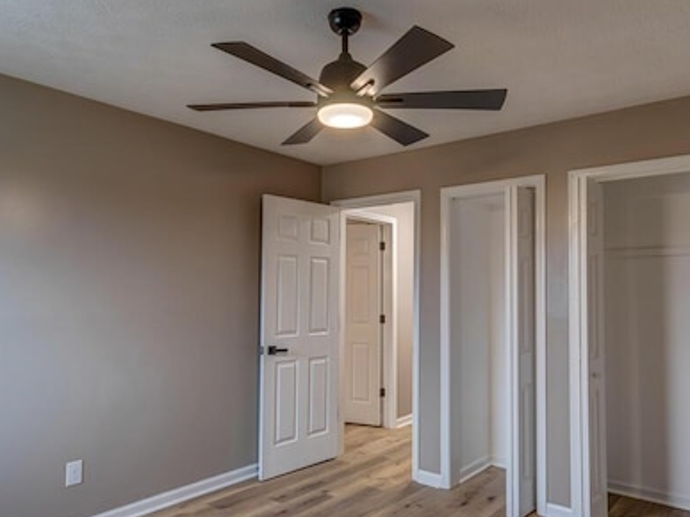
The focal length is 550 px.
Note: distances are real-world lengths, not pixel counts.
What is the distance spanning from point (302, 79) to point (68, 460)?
251 cm

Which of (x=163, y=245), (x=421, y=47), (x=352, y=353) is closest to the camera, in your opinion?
(x=421, y=47)

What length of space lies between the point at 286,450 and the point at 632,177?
9.87 ft

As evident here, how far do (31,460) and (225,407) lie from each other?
1.25 metres

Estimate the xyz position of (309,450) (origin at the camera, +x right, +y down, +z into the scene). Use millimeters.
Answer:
(-271, 1494, 4303)

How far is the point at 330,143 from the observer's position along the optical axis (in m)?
4.05

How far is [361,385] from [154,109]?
340cm

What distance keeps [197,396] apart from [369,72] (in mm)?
2616

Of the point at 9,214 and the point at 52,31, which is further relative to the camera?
the point at 9,214

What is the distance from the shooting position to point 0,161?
2.91m

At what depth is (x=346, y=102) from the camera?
2.03m

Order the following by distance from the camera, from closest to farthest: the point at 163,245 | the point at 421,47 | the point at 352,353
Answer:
the point at 421,47 < the point at 163,245 < the point at 352,353

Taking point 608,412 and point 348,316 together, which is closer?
point 608,412

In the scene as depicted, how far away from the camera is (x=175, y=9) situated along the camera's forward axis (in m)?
2.22

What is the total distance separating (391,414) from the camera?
215 inches

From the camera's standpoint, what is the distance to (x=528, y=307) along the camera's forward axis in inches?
135

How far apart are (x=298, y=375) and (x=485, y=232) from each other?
6.09 ft

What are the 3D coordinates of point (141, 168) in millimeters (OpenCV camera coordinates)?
(-1258, -559, 3502)

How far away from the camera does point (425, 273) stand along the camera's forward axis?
4.07m

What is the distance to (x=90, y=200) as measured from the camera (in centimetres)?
326

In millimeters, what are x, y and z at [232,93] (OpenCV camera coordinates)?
(-614, -909, 3088)

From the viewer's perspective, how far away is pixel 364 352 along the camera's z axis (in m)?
5.64

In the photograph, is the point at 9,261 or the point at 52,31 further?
the point at 9,261
